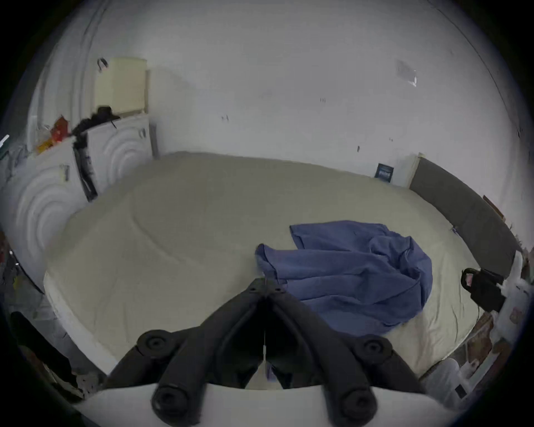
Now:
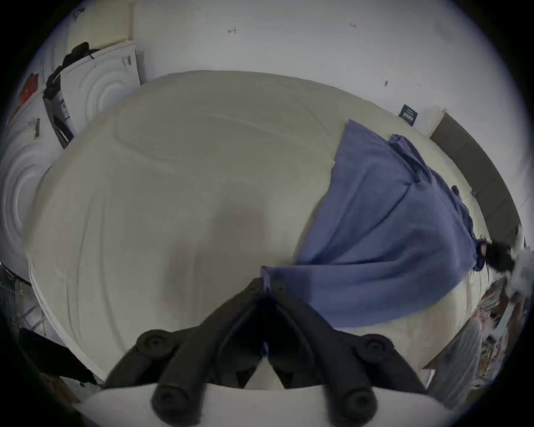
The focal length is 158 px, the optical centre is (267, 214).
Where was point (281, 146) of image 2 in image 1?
[234, 247]
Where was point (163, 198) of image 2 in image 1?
[165, 274]
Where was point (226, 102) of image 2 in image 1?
[210, 202]
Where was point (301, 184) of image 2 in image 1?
[238, 273]
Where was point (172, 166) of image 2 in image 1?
[171, 256]
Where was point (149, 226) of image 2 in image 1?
[158, 287]
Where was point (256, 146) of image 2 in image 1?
[218, 247]
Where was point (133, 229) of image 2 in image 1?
[149, 287]
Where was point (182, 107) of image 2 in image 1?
[180, 203]
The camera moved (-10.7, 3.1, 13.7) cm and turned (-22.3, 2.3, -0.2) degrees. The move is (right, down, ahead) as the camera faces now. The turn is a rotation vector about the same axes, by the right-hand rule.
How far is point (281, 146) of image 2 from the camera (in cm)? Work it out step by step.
Match in image 1: (234, 247)
Lens distortion: small
Without the rotation = (234, 247) rotated by (22.3, -2.3, 0.2) degrees = (227, 185)
Disparity in x = 227 - 281 = -54 px
Pixels from centre = 227 - 267 = -40 px
Depth = (focal length × move right - pixels from centre × move ahead) / disparity = (158 × (-10.7) - (-40) × 13.7) / (-54) = (-1690.6 - (-548)) / (-54) = -1142.6 / (-54) = 21.2 cm
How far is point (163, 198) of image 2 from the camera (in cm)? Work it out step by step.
Match in image 1: (165, 274)
Lens distortion: too large to triangulate
Depth by eye ≈ 14.3 cm
